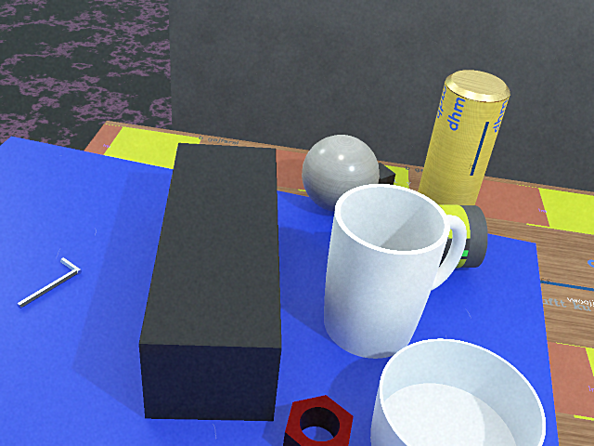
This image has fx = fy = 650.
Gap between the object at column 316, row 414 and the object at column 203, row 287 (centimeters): 1.0
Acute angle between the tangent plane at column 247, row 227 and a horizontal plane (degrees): 0
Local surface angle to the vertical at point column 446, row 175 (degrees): 0
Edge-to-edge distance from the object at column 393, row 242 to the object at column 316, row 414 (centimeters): 5.6
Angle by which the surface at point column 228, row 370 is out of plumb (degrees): 0
